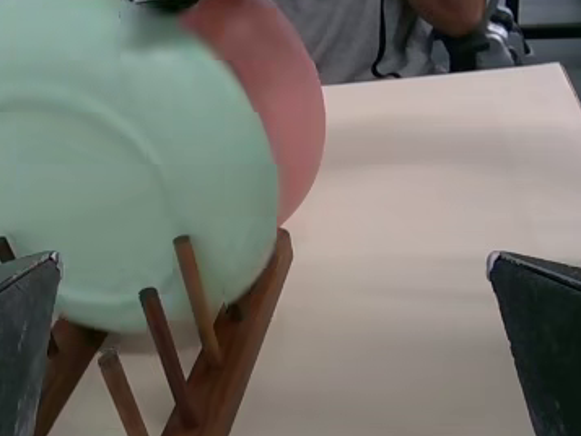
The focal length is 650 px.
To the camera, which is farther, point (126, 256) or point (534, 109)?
point (534, 109)

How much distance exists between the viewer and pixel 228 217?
11.48 inches

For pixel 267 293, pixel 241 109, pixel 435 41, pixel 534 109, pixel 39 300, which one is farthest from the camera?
pixel 435 41

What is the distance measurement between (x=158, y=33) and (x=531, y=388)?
0.20 metres

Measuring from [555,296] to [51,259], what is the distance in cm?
7.3

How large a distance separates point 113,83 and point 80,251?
4.04 inches

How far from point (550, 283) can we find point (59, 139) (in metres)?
0.24

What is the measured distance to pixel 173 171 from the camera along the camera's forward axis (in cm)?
27.0

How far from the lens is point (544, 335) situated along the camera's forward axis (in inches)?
3.58

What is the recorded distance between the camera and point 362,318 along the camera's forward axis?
365 mm

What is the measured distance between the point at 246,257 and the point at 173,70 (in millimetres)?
103

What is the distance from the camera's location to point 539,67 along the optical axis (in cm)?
65.1

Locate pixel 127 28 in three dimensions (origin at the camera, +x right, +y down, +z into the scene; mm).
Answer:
(-63, -74, 248)

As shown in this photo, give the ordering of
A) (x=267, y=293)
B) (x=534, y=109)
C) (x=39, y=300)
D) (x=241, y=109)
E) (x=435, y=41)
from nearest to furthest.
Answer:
(x=39, y=300) < (x=241, y=109) < (x=267, y=293) < (x=534, y=109) < (x=435, y=41)

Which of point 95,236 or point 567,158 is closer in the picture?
point 95,236

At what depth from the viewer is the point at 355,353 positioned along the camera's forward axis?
1.121 ft

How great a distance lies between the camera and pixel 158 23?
0.818ft

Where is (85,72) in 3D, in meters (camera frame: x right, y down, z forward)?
(-0.081, -0.058, 0.251)

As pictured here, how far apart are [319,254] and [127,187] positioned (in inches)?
6.74

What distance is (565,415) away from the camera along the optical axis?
84 mm

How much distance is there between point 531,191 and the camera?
45.6cm

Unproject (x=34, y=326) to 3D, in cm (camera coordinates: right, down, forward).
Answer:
(-3.6, 1.5, 8.6)

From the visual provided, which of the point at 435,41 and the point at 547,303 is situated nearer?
the point at 547,303
